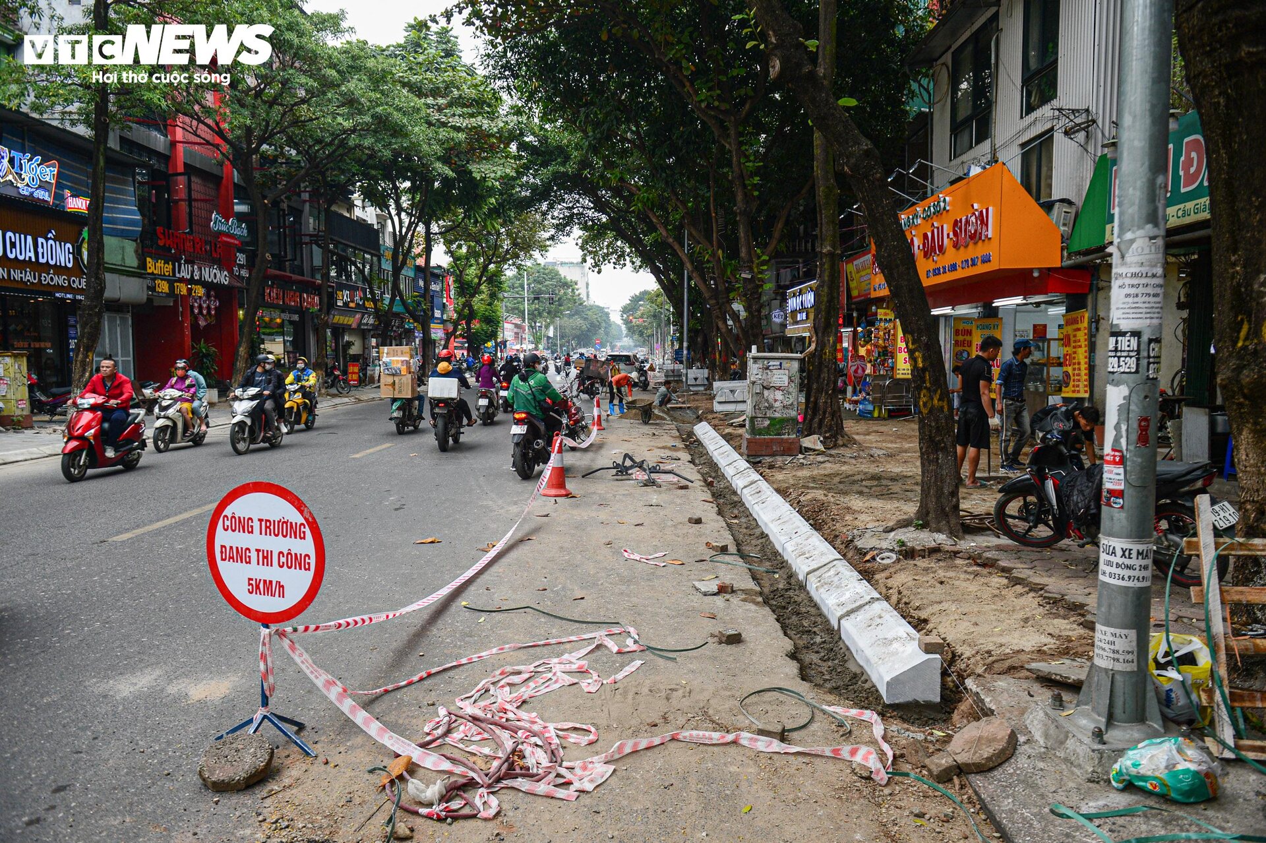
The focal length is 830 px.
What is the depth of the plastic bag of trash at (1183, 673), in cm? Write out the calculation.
Edge pixels: (1179, 634), (1179, 723)
True size ≈ 39.4 cm
Size in pixels = 723 - 634 = 89 px
Distance = focal length * true size / size in pixels = 830 * 39.4 / 89 = 367.4 cm
